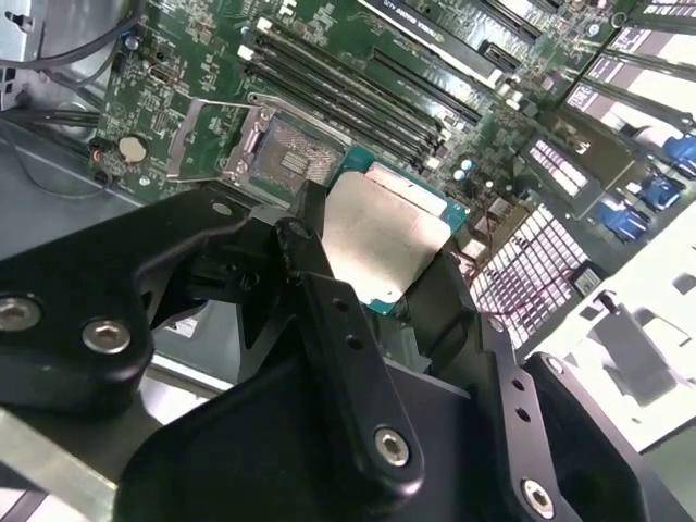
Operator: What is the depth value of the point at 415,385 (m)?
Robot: Depth: 0.089 m.
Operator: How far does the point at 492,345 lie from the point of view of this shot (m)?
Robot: Close to 0.109 m.
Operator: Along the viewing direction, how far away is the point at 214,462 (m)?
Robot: Depth: 0.058 m.
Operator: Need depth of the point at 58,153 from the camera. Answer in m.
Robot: I'd say 0.344 m.
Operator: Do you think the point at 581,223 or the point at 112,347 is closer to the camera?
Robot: The closer one is the point at 112,347.
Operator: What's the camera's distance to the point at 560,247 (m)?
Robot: About 0.267 m.
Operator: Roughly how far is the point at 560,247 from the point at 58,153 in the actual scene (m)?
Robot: I'd say 0.382 m.
